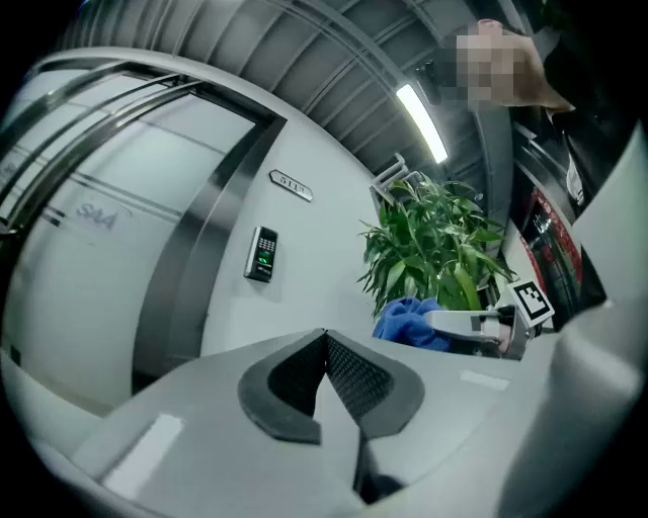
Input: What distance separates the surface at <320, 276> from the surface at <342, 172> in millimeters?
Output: About 1126 mm apart.
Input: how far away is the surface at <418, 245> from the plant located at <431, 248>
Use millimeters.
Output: approx 53 mm
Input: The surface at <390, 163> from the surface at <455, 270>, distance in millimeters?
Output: That's roughly 2360 mm.
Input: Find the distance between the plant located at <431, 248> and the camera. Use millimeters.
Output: The depth is 518 mm.
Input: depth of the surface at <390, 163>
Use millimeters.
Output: 2067 mm.
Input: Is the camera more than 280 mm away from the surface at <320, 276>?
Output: yes
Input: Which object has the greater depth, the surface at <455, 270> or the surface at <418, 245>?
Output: The surface at <418, 245> is the more distant one.
